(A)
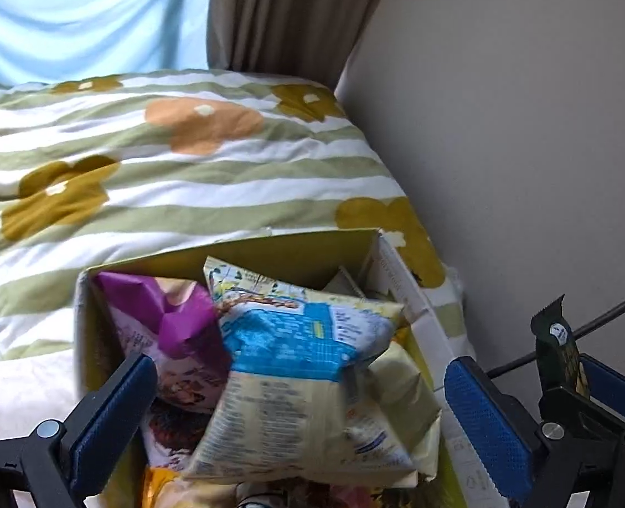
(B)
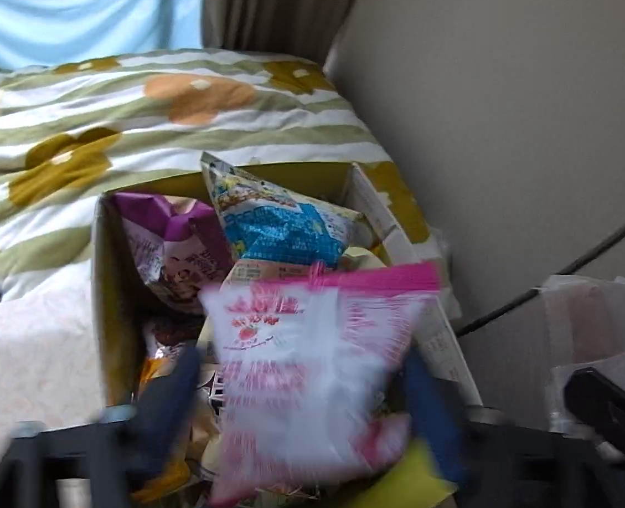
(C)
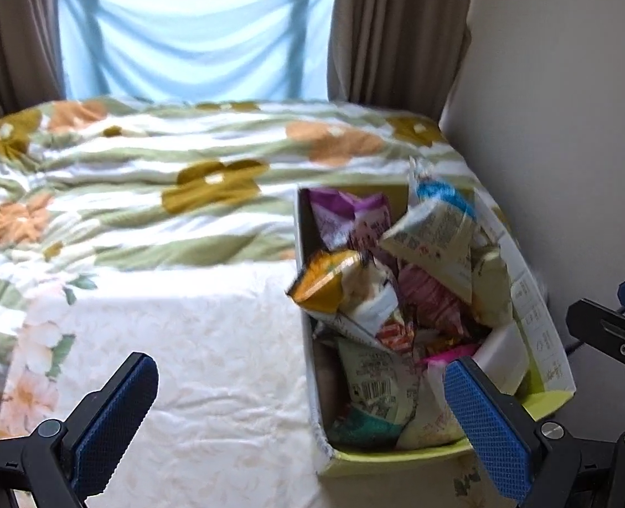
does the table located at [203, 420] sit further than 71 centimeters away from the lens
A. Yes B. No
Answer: B. No
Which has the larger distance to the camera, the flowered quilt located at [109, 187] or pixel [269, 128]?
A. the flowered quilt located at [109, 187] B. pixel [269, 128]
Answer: B. pixel [269, 128]
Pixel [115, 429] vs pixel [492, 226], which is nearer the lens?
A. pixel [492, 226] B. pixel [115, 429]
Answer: B. pixel [115, 429]
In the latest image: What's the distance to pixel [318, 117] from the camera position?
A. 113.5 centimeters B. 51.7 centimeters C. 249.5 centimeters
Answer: A. 113.5 centimeters
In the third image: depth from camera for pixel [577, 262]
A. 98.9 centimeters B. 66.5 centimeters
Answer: B. 66.5 centimeters
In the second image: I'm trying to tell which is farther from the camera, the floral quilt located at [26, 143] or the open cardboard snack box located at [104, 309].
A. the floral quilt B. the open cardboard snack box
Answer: A. the floral quilt
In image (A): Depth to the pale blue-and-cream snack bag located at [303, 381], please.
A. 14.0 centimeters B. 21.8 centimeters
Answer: A. 14.0 centimeters
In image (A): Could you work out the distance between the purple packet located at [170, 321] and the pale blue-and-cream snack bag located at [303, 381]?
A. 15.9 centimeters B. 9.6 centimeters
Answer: B. 9.6 centimeters
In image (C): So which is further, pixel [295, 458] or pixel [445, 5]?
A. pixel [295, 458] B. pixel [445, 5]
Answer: B. pixel [445, 5]
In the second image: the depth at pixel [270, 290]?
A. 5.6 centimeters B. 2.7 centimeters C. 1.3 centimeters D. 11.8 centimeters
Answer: D. 11.8 centimeters
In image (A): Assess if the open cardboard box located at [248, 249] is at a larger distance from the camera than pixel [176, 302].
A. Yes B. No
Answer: A. Yes
